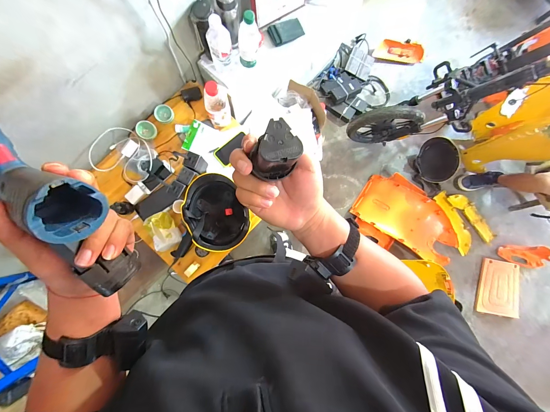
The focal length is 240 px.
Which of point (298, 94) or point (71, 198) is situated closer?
point (71, 198)

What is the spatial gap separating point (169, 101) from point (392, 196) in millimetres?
1227

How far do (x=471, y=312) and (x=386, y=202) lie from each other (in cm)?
83.8

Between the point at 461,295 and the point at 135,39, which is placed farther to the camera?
the point at 461,295

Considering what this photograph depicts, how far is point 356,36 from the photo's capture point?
4.930 ft

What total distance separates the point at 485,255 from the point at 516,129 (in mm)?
794

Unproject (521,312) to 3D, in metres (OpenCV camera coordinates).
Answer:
(1.553, 0.671, 1.514)

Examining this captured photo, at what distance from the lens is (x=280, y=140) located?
0.665 ft

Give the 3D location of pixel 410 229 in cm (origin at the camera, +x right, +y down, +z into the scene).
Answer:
(77.4, 13.2, 137.4)

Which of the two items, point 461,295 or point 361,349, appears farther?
point 461,295

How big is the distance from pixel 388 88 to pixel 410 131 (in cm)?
53.1

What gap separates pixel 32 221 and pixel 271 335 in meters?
0.227

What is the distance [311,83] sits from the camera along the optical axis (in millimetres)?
1459

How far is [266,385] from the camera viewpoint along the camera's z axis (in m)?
0.200

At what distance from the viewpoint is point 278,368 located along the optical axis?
21.3cm

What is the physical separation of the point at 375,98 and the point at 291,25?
858 mm

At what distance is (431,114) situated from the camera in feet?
4.600

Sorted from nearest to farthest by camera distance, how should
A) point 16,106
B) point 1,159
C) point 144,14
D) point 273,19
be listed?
point 1,159 < point 16,106 < point 144,14 < point 273,19

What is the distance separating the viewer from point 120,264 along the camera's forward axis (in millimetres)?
251

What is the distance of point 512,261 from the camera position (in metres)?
1.516

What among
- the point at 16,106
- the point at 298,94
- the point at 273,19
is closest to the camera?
the point at 16,106

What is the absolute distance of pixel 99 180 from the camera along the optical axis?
2.890 ft

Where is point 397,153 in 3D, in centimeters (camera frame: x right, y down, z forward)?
(76.1, -32.8, 149.2)
